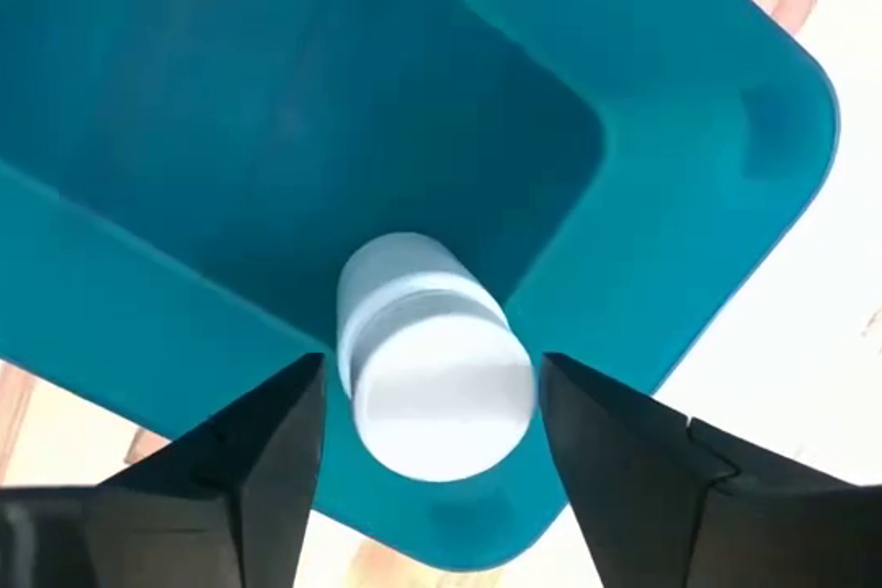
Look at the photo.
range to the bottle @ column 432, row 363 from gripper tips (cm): 1.4
